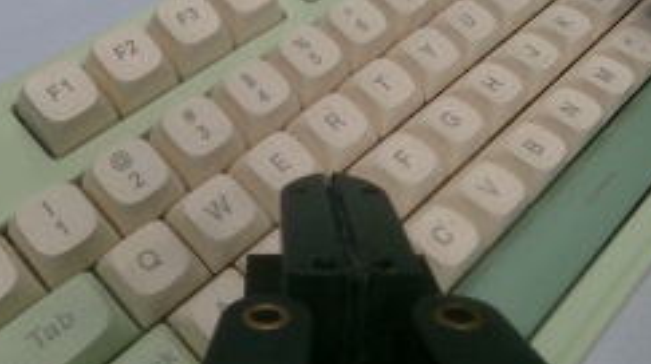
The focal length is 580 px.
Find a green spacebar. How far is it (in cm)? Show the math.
Position in the image: (521, 277)
Edge pixels: (565, 169), (620, 220)
Size in pixels = √((620 − 565)² + (220 − 169)²) = 75 px
True size ≈ 1.7 cm
Depth = focal length × true size ÷ size in pixels = 580 × 1.7 ÷ 75 = 13.1 cm
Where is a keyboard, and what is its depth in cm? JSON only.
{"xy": [435, 49], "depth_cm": 16.1}
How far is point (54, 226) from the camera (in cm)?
12.1
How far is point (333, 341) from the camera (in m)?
0.074
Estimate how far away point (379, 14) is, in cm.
16.2
